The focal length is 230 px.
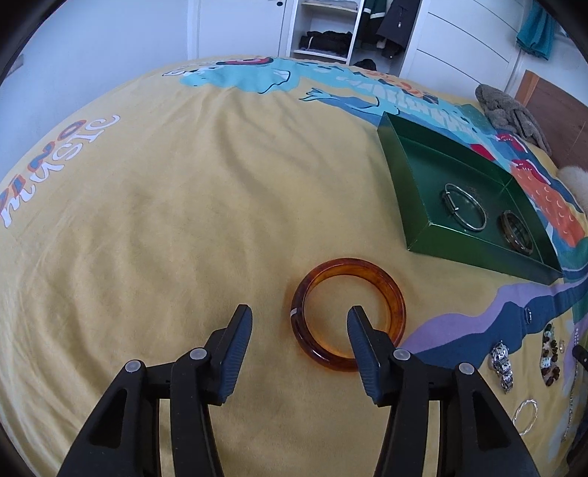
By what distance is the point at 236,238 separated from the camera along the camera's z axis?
158 millimetres

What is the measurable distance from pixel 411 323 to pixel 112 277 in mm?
211

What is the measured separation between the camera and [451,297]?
14.8cm

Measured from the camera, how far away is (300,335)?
123mm

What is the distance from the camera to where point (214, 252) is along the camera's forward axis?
14.8 cm

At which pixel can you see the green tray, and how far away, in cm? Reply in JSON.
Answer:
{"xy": [477, 249], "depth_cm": 15.2}

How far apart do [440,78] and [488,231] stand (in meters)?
1.415

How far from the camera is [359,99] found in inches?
15.05

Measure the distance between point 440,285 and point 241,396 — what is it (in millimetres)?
163

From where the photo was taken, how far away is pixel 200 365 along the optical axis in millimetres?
67

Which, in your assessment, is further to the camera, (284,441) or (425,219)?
(425,219)

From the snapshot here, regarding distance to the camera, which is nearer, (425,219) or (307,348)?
(307,348)

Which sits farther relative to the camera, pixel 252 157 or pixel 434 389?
pixel 252 157

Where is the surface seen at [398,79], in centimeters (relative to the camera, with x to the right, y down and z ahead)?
(43.9, -69.3, 73.9)

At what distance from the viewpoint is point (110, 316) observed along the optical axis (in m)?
0.106

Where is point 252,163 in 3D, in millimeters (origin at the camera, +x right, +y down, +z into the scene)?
(-40, -72, 209)

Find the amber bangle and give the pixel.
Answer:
(299, 302)

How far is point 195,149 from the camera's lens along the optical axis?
21.7 cm

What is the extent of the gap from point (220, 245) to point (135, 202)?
98 mm
